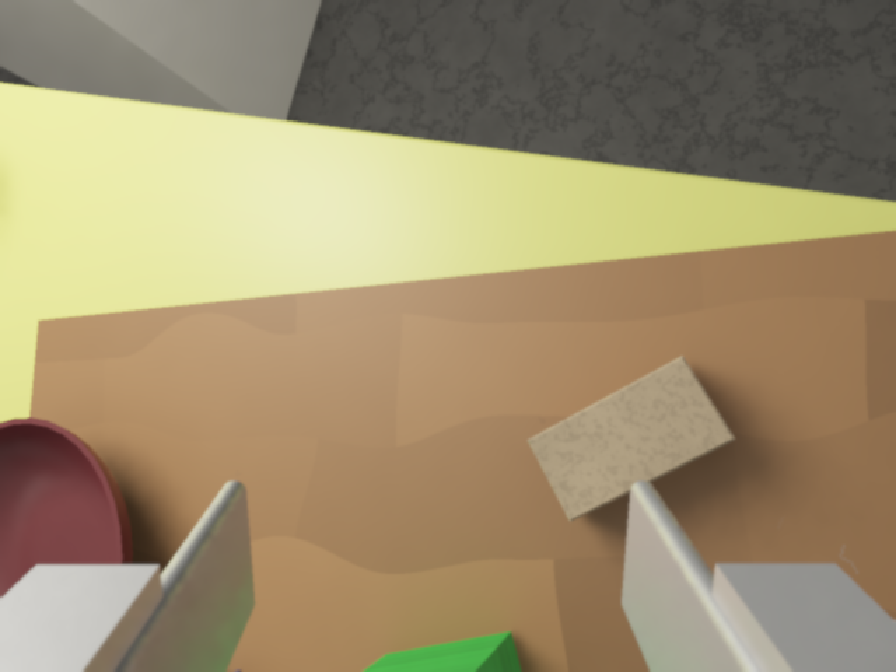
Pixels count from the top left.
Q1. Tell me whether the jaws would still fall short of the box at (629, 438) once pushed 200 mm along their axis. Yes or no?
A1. No

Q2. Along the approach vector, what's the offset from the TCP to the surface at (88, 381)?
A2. 242 mm

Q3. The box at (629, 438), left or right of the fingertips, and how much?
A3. 67 mm to the right

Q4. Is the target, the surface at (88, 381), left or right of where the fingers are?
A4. Left

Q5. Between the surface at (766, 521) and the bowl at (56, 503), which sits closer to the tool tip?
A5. The surface at (766, 521)

